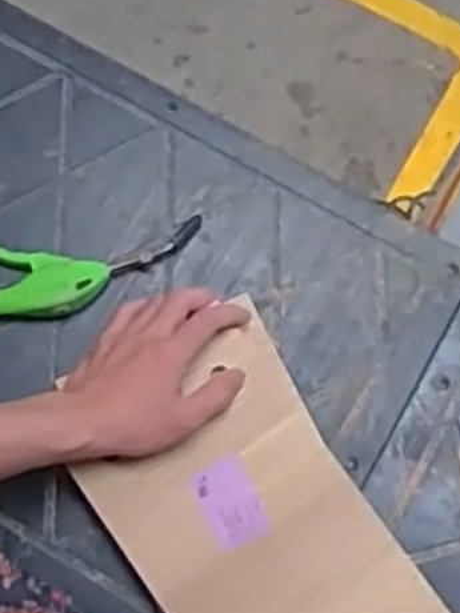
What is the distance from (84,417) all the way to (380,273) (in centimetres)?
27.3

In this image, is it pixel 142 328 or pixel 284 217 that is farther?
pixel 284 217

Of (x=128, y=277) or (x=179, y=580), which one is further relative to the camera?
(x=128, y=277)

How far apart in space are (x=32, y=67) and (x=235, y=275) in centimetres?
24.8

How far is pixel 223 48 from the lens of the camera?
5.553 feet

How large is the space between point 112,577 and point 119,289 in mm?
222

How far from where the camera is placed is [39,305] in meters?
0.743

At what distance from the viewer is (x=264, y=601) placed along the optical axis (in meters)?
0.690

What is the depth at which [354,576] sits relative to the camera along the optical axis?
69.5cm

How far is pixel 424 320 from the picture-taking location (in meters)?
0.781

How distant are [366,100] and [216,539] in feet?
3.688

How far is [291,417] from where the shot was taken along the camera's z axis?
2.375ft

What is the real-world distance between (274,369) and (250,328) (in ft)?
0.119

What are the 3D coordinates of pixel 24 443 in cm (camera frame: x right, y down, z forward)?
(-13.2, 8.8, 62.6)

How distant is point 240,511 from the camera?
704 mm

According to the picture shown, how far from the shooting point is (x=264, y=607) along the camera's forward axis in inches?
27.13

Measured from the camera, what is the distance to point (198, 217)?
0.791m

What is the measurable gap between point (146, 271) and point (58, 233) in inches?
3.13

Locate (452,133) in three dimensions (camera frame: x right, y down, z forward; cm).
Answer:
(37.1, -28.8, 164.4)

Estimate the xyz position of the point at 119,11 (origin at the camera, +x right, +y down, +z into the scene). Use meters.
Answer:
(-0.192, -0.511, 1.693)

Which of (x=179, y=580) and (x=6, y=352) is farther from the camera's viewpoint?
(x=6, y=352)
